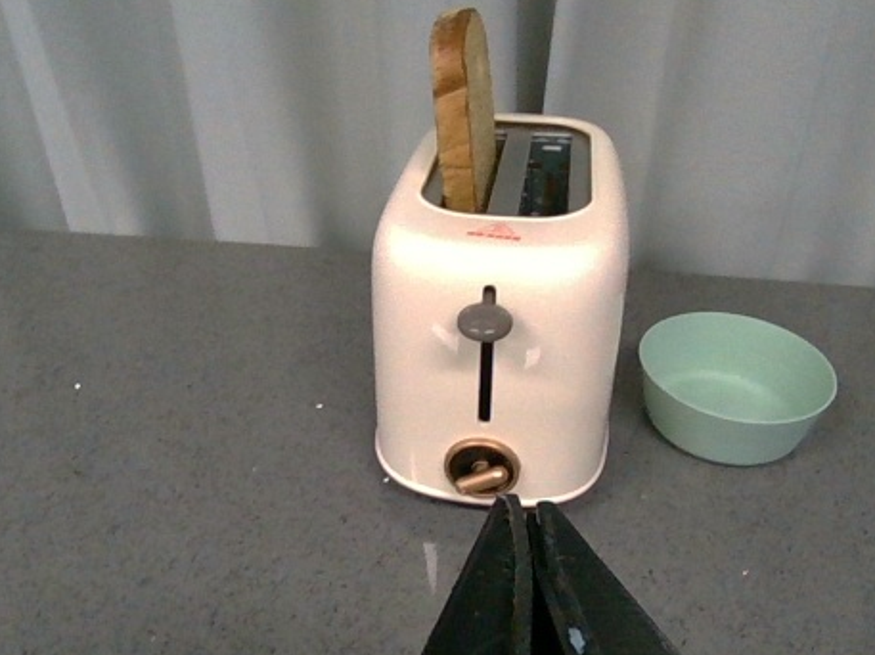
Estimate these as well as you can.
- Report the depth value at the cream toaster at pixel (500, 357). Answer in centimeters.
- 35.8 cm
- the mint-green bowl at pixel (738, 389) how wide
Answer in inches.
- 4.5 in
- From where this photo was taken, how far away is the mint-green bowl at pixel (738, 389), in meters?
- 0.529 m
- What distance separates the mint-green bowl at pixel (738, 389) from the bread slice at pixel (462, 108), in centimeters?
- 28.3 cm
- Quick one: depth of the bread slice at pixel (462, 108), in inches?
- 15.1 in
